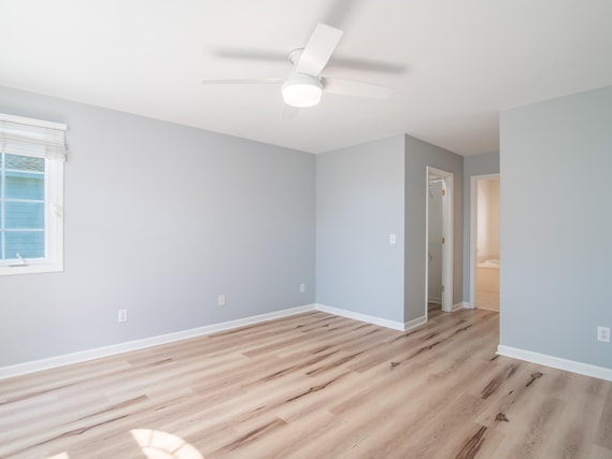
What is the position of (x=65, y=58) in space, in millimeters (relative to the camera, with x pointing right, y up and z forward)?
(-1722, 1220, 2254)

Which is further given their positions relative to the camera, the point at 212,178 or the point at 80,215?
the point at 212,178

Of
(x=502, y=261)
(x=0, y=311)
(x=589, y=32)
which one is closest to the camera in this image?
(x=589, y=32)

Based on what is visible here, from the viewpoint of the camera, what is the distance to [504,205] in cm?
335

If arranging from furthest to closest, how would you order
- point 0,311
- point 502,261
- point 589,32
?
point 502,261, point 0,311, point 589,32

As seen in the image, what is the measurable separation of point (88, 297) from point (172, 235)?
100cm

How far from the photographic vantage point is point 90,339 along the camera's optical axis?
3.04m

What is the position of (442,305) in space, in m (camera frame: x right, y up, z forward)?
(2.12, -1.20, 5.22)

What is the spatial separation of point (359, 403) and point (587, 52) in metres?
2.88

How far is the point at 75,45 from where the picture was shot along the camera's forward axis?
2.10 metres

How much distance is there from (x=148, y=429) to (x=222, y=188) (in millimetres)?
2693

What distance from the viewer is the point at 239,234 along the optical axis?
422cm

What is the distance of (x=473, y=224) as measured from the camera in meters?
5.28

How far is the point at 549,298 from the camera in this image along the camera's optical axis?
3.11 metres

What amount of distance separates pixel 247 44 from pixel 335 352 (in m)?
2.86

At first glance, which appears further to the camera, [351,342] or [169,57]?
[351,342]

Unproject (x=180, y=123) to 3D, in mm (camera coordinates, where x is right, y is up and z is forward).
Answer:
(-1427, 1201, 3627)

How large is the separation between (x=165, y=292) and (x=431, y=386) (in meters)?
2.76

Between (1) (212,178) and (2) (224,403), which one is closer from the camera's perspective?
(2) (224,403)

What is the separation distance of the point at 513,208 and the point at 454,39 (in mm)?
1911

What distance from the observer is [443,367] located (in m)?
3.06

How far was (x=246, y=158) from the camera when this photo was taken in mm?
4296

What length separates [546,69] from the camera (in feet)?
8.27
